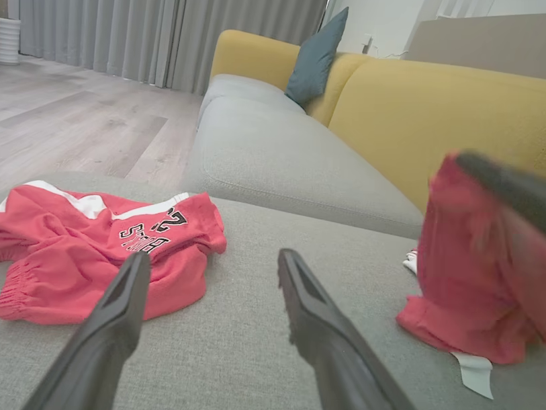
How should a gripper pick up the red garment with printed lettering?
Pinch a loose fold of the fabric gently and lift it slowly so it doesn't snag.
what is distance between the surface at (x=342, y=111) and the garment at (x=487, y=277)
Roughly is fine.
1.4 metres
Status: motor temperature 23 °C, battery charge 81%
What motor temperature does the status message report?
The motor temperature is reported as 23 °C.
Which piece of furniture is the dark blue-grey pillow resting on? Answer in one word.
Sofa
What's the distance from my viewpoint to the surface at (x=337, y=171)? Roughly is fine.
0.9 metres
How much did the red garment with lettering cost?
Can't tell from the photo.
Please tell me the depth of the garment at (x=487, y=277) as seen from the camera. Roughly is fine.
0.3 metres
